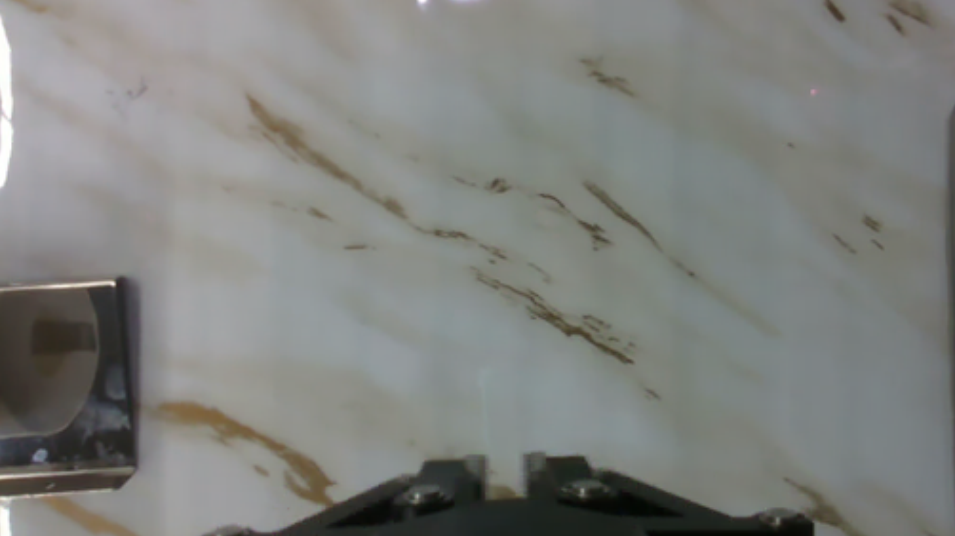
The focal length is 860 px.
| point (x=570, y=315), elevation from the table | 0 cm |
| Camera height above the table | 43 cm |
